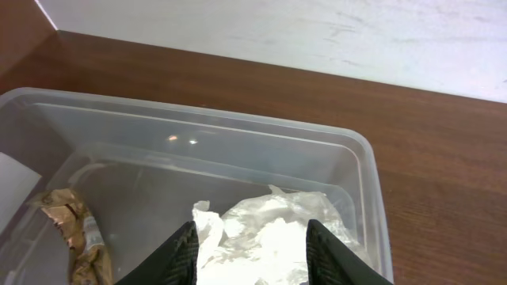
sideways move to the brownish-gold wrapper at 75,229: 17 cm left.
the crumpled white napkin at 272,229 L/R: Right.
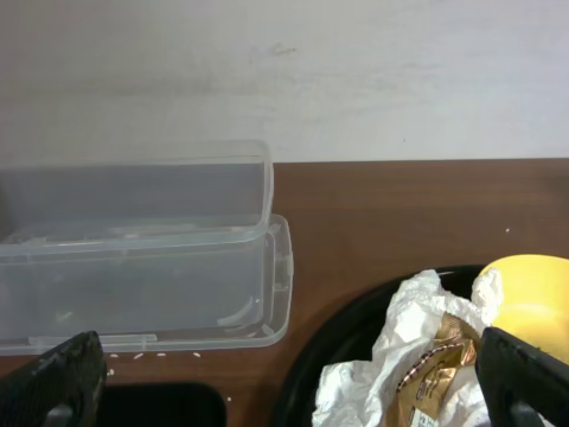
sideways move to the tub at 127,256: 11 cm left.
